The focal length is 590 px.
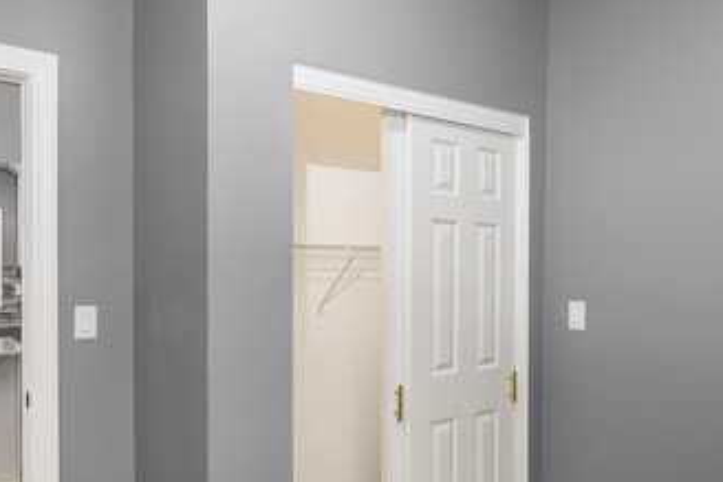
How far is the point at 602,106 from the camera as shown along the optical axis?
8.59ft

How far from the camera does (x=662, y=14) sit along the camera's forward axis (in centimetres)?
242

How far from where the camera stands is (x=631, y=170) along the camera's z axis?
8.19ft

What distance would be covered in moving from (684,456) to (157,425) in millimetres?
2024

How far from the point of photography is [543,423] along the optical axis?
8.99 feet

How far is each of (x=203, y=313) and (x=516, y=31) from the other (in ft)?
6.21

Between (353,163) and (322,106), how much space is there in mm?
321

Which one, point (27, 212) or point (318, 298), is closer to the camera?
point (27, 212)

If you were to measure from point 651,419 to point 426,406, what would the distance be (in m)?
0.93

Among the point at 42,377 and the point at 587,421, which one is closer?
the point at 42,377

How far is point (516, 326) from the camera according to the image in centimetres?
270

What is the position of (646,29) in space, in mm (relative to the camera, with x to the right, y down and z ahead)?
(1179, -859, 2474)

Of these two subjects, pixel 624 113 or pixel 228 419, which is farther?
pixel 624 113

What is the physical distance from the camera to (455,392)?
244cm

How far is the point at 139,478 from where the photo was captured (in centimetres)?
227

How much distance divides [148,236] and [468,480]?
5.46 feet

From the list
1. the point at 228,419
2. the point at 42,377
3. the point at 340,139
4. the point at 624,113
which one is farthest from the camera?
the point at 340,139

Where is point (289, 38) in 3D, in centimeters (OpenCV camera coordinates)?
(-23, -66, 201)

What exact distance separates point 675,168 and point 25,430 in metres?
2.70

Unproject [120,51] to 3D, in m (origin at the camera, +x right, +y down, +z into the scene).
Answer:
(-0.94, -0.73, 2.41)

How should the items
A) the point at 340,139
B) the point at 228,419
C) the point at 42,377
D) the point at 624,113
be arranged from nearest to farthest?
the point at 228,419, the point at 42,377, the point at 624,113, the point at 340,139

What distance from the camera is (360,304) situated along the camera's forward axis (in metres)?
3.03

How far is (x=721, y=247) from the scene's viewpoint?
2.18 m
